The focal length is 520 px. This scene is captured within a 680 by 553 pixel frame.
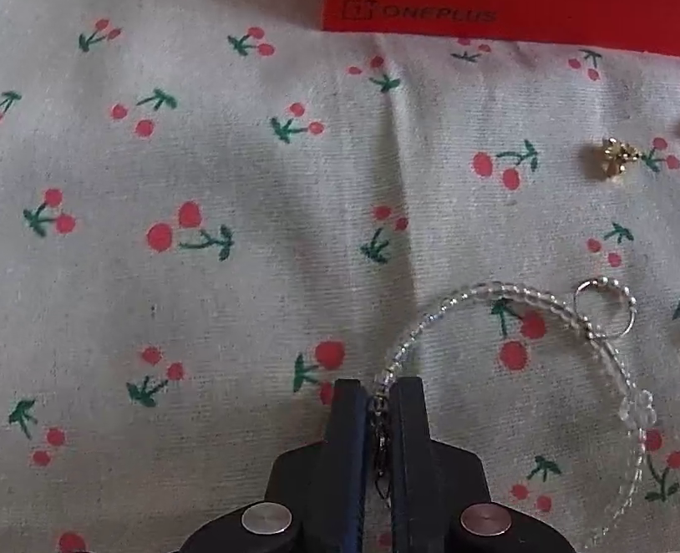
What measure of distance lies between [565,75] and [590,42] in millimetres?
16

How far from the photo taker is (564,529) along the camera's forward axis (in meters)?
0.12

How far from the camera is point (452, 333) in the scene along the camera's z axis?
12.9 centimetres

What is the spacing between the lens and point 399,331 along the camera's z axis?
0.421ft

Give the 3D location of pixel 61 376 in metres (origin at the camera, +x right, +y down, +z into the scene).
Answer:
(-0.059, 0.022, 0.120)

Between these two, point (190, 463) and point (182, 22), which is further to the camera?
point (182, 22)

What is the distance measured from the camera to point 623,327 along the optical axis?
0.13m

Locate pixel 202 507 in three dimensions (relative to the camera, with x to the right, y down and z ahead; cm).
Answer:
(-2.8, 4.6, 11.4)

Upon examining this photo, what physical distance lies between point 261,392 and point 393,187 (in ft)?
0.18

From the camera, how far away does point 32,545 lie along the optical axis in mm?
109

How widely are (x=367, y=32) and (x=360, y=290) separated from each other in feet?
0.23

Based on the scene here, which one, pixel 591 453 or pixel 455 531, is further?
pixel 591 453

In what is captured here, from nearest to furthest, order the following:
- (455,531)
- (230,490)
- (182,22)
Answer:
(455,531)
(230,490)
(182,22)

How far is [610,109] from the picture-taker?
0.498 ft

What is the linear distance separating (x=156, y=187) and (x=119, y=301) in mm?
27

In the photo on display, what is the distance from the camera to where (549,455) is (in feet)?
0.40

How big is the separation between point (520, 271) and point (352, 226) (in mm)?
39

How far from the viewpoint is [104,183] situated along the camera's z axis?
13.0 centimetres

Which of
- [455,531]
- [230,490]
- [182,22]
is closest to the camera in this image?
[455,531]

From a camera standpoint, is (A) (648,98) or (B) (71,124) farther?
(A) (648,98)

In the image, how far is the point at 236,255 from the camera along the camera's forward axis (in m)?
0.13

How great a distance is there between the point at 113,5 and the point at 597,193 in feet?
0.44

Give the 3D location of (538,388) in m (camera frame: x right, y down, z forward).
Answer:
(0.043, 0.025, 0.127)
